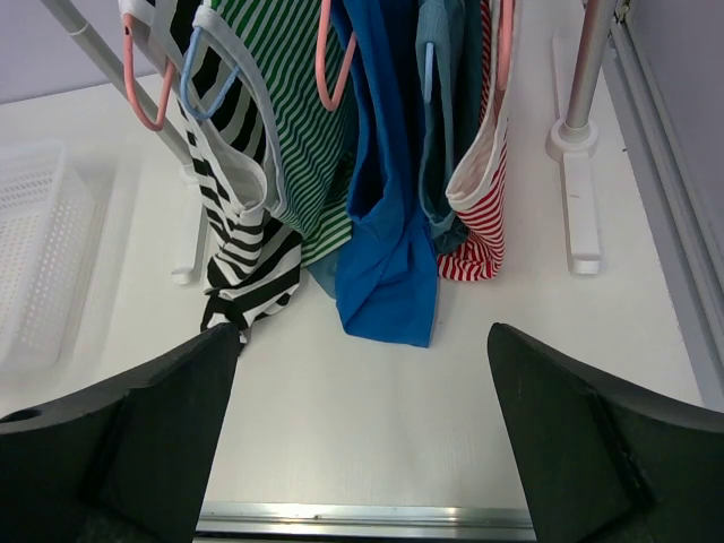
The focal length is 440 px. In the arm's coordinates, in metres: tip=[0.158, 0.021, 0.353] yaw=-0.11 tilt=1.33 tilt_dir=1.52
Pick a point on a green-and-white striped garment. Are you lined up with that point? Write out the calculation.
Green-and-white striped garment: at (275, 28)
Going straight down, the gripper lands at: (442, 437)
Gap right in the image ~ -0.073 m
Gap up in the image ~ 0.244 m
Image right, in the arm's axes = (cos(yaw), sin(yaw)) = (cos(-0.11), sin(-0.11)) = (0.994, -0.110)
Image up, in the arm's axes = (-sin(yaw), cos(yaw)) = (0.110, 0.994)
Move = gap right * image right + gap up * image up = -0.073 * (0.994, -0.110) + 0.244 * (0.110, 0.994) = (-0.046, 0.251) m
Goal = tip + move = (0.158, 0.021) + (-0.046, 0.251) = (0.112, 0.272) m
Length of the move = sqrt((-0.046)**2 + 0.251**2) = 0.255 m
Lined up (within 0.02 m)? 0.255 >= 0.02, so no
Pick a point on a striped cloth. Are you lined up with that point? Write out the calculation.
Striped cloth: at (476, 191)
Going straight down, the gripper lands at: (442, 437)
Gap right in the image ~ 0.053 m
Gap up in the image ~ 0.144 m
Image right, in the arm's axes = (cos(yaw), sin(yaw)) = (cos(-0.11), sin(-0.11)) = (0.994, -0.110)
Image up, in the arm's axes = (-sin(yaw), cos(yaw)) = (0.110, 0.994)
Move = gap right * image right + gap up * image up = 0.053 * (0.994, -0.110) + 0.144 * (0.110, 0.994) = (0.069, 0.137) m
Goal = tip + move = (0.158, 0.021) + (0.069, 0.137) = (0.227, 0.158) m
Length of the move = sqrt(0.069**2 + 0.137**2) = 0.153 m
Lined up (within 0.02 m)? 0.153 >= 0.02, so no
